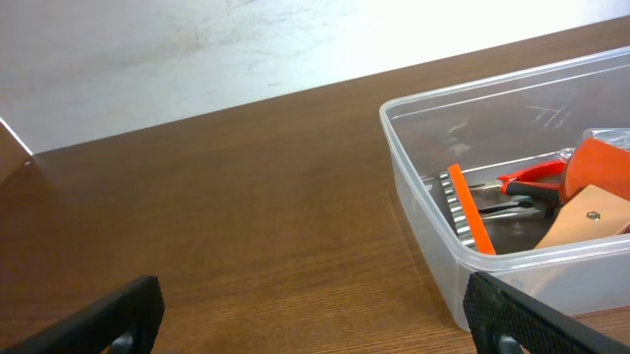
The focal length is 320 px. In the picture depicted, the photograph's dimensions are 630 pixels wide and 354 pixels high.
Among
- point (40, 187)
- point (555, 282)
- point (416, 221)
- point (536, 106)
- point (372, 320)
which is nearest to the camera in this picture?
point (555, 282)

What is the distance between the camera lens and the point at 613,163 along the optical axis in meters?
0.25

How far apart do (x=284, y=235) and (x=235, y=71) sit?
36.5 centimetres

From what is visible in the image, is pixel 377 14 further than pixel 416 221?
Yes

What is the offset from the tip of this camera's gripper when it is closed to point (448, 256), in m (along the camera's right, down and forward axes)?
(0.076, 0.011, 0.085)

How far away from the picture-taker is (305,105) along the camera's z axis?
55.1 centimetres

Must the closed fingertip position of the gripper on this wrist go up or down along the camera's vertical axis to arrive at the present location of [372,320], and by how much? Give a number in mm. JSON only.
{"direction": "down", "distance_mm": 74}

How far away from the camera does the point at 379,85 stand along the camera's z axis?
555mm

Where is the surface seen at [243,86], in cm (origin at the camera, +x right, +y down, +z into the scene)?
(-13.3, -16.8, 58.6)

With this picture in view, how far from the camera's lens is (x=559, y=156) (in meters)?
0.32

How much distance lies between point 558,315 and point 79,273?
1.381 ft

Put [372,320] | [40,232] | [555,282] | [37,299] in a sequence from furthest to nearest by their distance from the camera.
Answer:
[40,232] > [37,299] > [372,320] > [555,282]

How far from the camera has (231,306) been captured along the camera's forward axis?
0.902ft

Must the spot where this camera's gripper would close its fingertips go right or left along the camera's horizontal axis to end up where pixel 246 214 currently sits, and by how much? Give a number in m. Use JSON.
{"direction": "left", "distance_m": 0.078}

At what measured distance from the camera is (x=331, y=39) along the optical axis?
1.818ft

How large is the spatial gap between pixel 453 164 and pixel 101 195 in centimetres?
47.3

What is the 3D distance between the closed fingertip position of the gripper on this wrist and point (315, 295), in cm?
18.4

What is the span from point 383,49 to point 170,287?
1.646 feet

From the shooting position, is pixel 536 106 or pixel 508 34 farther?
pixel 508 34

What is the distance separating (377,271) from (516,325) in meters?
0.21

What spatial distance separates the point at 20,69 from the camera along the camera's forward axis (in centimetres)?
53.5

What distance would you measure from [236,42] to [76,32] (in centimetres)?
25.5

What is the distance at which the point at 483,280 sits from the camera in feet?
0.28

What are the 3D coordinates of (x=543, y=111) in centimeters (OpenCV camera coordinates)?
(21.9, -6.4, 30.4)

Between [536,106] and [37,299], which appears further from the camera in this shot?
[37,299]

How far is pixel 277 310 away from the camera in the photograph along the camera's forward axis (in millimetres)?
264

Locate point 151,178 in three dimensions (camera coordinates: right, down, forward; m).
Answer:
(-0.243, 0.001, 0.468)
